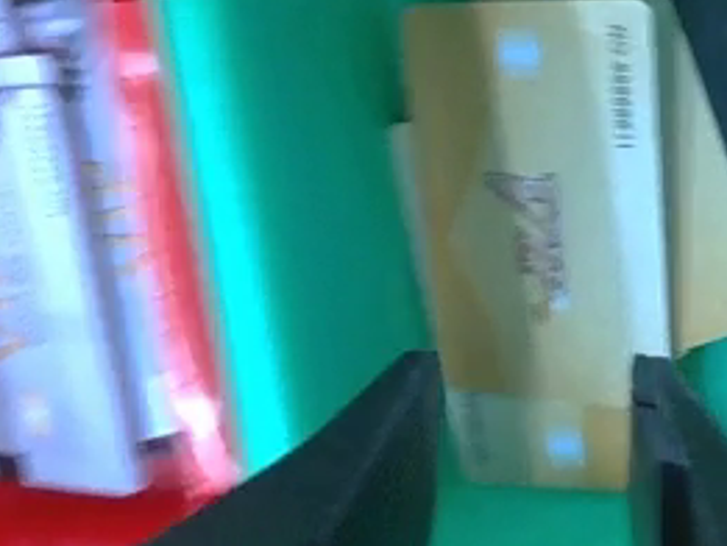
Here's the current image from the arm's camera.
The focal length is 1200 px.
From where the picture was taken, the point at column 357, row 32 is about 10 inches away.
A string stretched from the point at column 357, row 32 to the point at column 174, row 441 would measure 4 inches.
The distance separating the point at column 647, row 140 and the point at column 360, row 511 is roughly 6 inches.
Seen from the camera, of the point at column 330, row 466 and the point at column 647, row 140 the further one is the point at column 647, row 140.
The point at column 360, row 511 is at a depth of 4 inches.
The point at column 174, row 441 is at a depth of 11 inches.
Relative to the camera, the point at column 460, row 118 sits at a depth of 10 inches.
